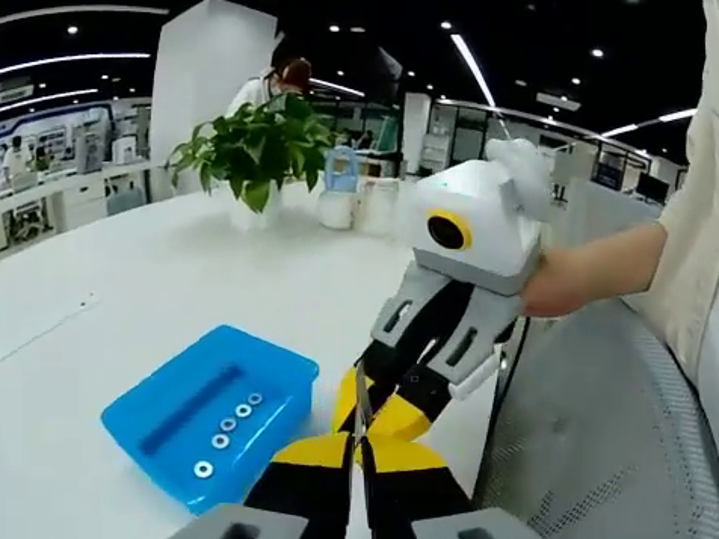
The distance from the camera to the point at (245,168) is 63 centimeters.
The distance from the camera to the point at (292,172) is 68 centimeters.
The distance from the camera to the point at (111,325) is 35 centimeters.
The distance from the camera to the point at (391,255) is 67 centimeters.
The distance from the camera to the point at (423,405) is 15 centimeters.
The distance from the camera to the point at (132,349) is 32 centimeters.
